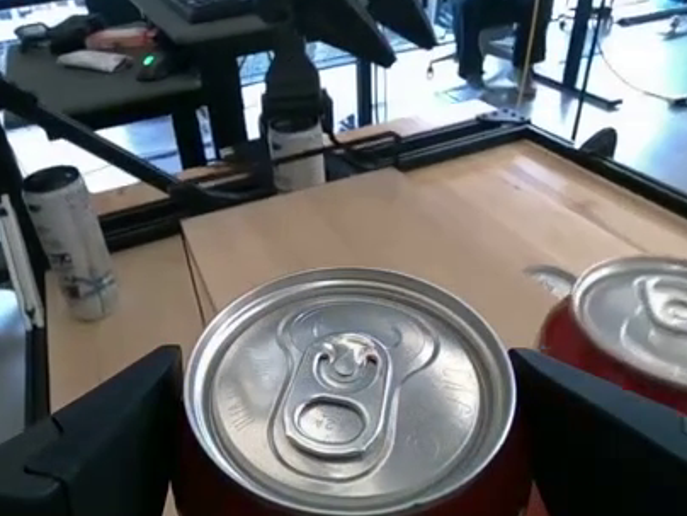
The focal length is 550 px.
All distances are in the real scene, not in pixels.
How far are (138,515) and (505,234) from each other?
637 mm

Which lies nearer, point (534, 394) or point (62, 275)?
point (534, 394)

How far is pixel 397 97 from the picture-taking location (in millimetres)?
3393

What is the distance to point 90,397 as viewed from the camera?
78 mm

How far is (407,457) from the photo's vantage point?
81mm

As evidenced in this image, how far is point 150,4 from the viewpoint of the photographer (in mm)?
1230

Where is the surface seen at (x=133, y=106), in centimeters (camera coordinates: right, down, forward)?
(-38.9, -27.9, 99.7)

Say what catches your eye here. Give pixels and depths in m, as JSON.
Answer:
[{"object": "red can", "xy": [347, 418], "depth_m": 0.086}]

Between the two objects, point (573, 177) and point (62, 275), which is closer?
point (62, 275)

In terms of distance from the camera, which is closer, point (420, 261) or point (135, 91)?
point (420, 261)

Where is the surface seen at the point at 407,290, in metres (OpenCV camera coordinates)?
(0.012, 0.006, 0.107)

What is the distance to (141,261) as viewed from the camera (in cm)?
65.8

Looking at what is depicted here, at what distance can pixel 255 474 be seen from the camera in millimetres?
78

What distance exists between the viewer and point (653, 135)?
9.401 feet

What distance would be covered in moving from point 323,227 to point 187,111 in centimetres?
74.3

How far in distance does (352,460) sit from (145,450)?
1.23 inches

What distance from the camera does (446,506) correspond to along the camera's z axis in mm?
77

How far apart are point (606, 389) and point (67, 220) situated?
1.706 ft
